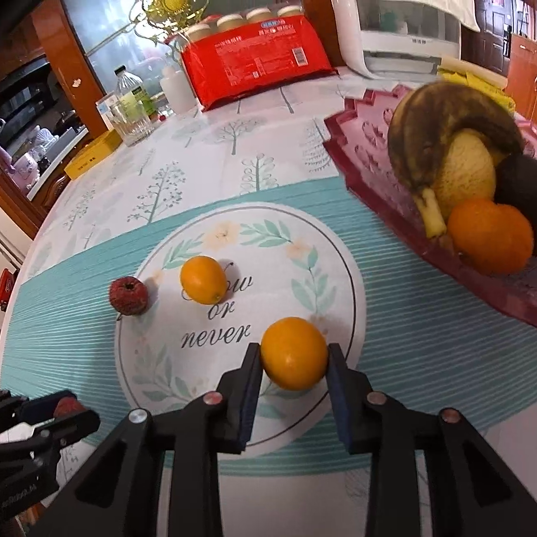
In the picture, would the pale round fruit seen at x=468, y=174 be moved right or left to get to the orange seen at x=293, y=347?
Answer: left
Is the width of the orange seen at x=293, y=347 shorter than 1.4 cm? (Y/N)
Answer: N
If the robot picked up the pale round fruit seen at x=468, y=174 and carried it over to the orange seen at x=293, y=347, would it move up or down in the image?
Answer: down
